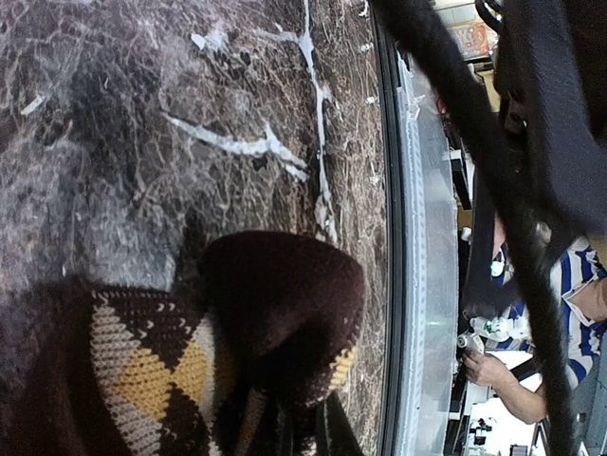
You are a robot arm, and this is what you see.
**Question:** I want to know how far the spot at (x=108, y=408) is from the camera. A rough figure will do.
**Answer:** 5 centimeters

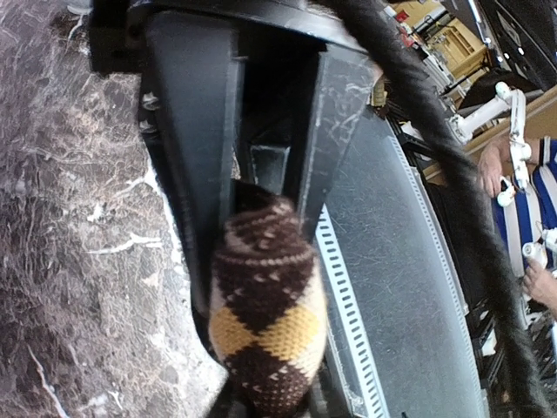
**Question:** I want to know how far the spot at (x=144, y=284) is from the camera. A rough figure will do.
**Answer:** 24 centimeters

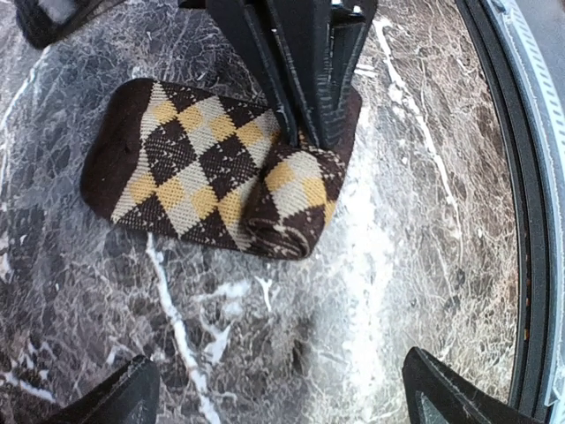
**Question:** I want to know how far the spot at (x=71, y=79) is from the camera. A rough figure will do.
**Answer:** 14 centimeters

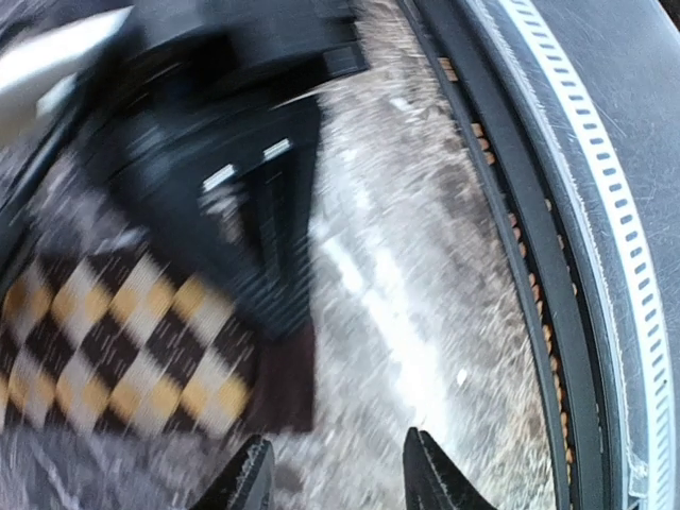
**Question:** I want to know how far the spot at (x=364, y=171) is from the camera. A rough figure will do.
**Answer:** 16 centimeters

